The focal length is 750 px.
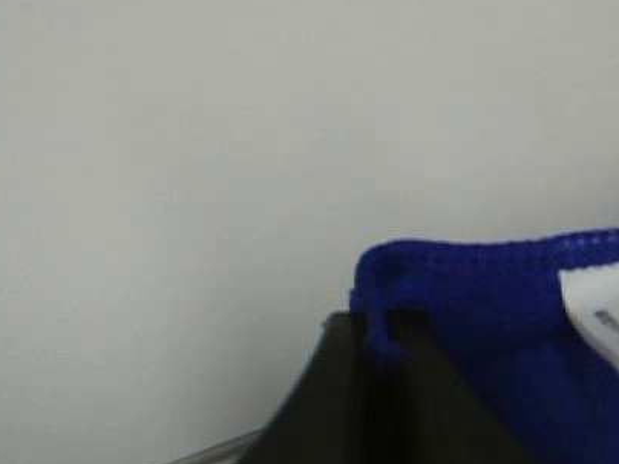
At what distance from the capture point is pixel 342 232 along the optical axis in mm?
228

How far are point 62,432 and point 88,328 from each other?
28 millimetres

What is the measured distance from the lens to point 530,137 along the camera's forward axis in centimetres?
24.5

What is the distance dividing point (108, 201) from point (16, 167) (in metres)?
0.035

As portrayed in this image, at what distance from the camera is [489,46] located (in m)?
0.271

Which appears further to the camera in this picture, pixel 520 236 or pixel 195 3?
pixel 195 3

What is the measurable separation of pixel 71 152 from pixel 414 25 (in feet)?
0.430

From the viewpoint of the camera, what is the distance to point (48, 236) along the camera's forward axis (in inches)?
9.27

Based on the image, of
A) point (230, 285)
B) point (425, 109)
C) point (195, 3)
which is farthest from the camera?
point (195, 3)

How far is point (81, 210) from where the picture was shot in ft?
0.788

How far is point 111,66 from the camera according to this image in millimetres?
277

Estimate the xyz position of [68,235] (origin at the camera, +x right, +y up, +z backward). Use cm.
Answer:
(-7.2, 0.0, -23.5)

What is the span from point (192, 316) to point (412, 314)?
0.365 feet

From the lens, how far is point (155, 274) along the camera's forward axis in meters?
0.225

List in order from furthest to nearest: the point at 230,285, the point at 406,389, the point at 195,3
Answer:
the point at 195,3, the point at 230,285, the point at 406,389

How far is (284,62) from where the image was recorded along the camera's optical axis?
0.896 feet

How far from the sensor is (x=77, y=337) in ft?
0.705

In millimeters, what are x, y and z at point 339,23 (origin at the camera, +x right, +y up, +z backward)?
(11, 80, -284)

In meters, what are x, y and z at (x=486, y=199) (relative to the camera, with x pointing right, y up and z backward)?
(0.055, 0.010, -0.232)

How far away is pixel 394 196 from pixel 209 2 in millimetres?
120

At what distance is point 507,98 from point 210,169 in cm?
10.4

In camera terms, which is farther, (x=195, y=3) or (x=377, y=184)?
(x=195, y=3)

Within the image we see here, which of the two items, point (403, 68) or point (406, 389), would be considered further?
point (403, 68)
